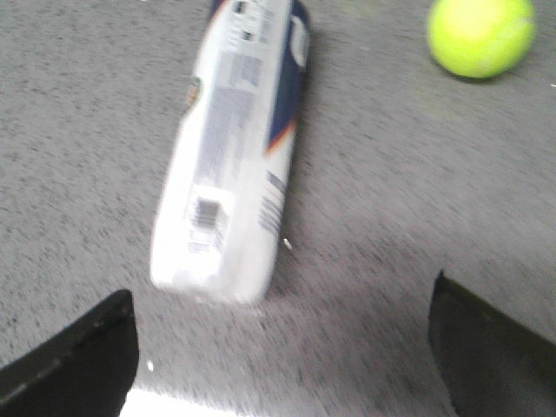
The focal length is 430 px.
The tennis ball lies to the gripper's right.
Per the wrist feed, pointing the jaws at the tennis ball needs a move up.
